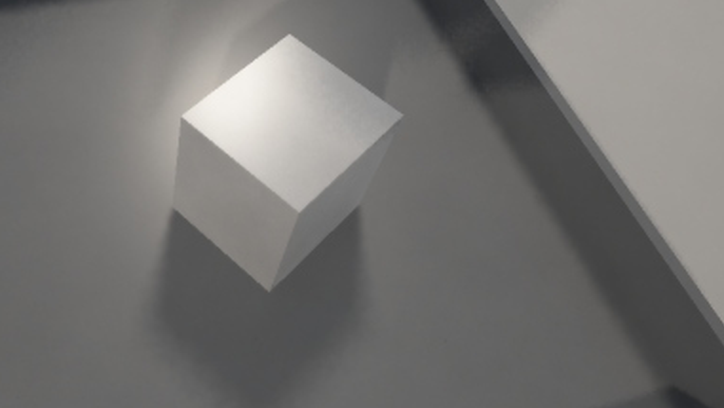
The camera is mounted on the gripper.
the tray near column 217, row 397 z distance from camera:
0.226 m.
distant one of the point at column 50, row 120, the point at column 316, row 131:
The point at column 50, row 120.
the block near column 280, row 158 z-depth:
0.215 m.
